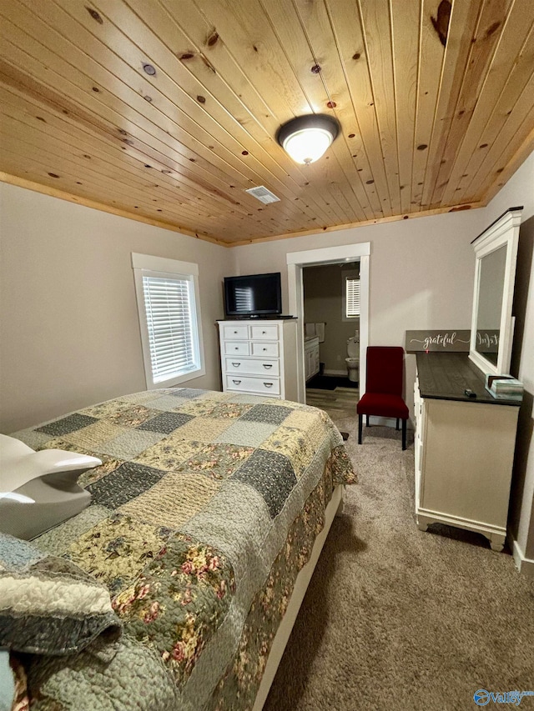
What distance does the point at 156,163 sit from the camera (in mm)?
1770

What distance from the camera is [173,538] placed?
828 millimetres

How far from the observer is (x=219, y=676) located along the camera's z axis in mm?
700

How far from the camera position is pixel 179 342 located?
10.6ft

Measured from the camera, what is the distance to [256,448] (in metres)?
1.34

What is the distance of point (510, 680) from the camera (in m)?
1.09

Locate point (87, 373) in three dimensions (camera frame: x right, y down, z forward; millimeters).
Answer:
(-1447, 141, 2277)

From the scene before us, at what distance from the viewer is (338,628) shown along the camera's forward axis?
1.29 meters

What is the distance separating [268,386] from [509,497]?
7.41 ft

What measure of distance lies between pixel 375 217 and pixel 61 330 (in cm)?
312

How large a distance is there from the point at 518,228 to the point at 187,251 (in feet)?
9.39

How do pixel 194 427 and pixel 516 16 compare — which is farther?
pixel 194 427

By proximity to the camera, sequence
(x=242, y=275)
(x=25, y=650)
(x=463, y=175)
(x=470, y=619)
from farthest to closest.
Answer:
(x=242, y=275)
(x=463, y=175)
(x=470, y=619)
(x=25, y=650)

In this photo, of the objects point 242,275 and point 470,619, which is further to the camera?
point 242,275

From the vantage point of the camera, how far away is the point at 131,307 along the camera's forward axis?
8.55ft

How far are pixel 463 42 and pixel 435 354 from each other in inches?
94.3

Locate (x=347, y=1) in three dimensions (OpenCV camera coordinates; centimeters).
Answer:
(25, -110, 88)

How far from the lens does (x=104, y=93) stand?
3.97ft

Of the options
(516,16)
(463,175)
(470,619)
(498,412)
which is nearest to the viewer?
(516,16)

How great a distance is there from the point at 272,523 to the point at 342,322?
500 cm

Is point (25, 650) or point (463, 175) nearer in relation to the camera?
point (25, 650)

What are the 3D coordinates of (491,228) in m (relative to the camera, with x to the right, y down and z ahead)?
(1.49, -0.85, 1.89)

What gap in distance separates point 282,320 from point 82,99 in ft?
7.54
